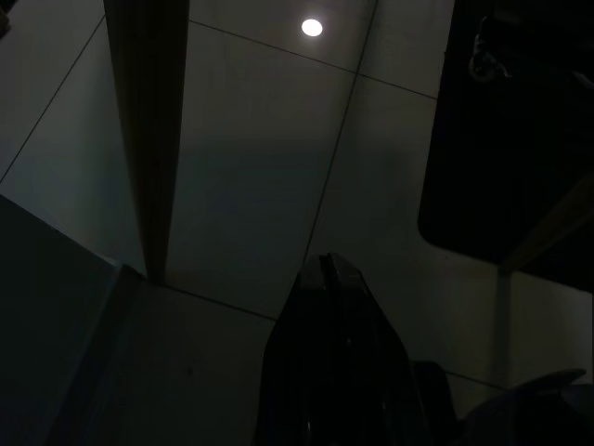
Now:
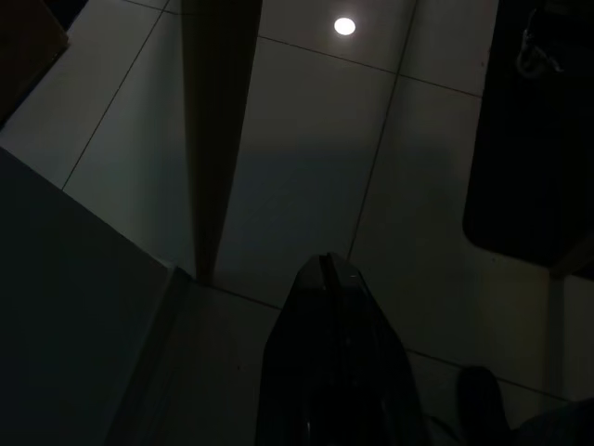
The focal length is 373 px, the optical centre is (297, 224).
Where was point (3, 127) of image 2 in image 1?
out of view
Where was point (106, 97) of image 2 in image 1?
[53, 86]
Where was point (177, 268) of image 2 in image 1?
[125, 267]
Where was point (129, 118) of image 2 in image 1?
[78, 110]
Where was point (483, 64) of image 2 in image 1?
[438, 67]
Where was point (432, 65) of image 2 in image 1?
[390, 66]
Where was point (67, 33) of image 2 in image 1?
[7, 15]
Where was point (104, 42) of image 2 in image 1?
[51, 28]
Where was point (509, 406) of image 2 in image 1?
[458, 398]
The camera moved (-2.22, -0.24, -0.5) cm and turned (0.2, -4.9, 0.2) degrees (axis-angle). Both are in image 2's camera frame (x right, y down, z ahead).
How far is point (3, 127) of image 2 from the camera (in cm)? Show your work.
In image 1: out of view, so can't triangulate
Estimated depth ≈ 77.0 cm
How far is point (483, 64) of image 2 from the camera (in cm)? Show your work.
In image 1: (438, 67)
Lens distortion: small
With the camera's turn undone = (438, 67) rotated by (-0.2, 4.9, -0.2) degrees = (475, 62)
Parallax in x = 475 - 483 = -8 px, too small to triangulate
Estimated depth ≈ 84.7 cm
